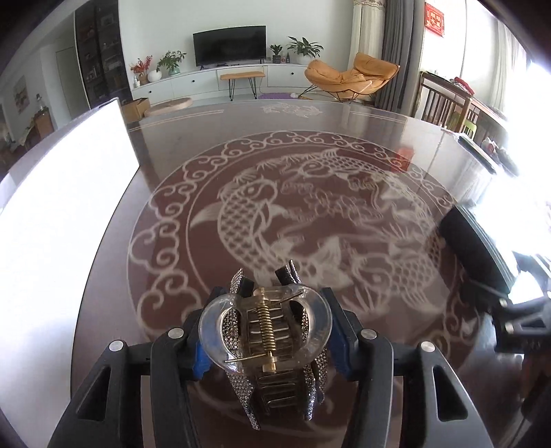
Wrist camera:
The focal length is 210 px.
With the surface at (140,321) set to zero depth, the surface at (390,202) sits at 7 cm.
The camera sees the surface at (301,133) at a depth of 28 cm.
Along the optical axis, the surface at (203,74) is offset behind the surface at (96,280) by 168 cm.
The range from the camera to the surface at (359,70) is 151 cm.
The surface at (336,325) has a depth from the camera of 8 cm.
